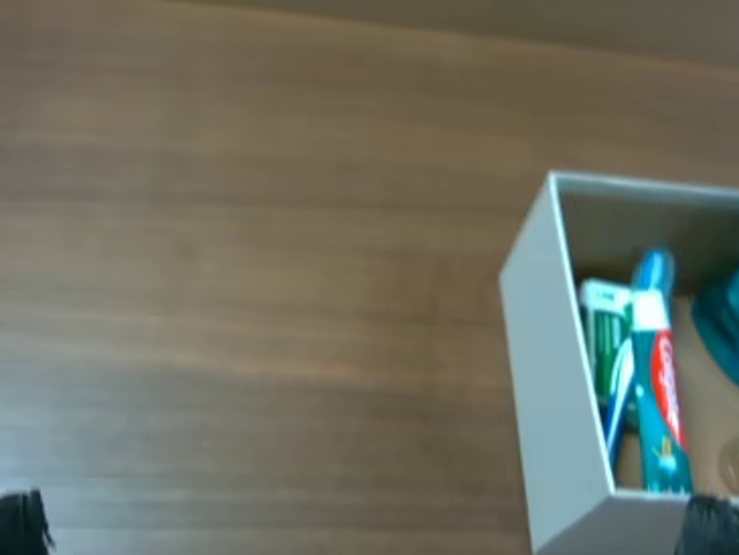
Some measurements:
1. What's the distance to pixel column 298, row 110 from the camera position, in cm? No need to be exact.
Depth: 53 cm.
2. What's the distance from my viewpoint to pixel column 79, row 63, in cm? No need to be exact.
Around 53 cm.
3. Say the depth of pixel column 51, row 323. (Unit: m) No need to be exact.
Approximately 0.39 m.
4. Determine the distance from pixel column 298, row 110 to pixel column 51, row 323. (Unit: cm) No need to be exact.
approx 25 cm
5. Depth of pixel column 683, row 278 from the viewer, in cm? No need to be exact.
Pixel column 683, row 278 sits about 44 cm away.
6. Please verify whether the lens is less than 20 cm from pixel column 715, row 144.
No.
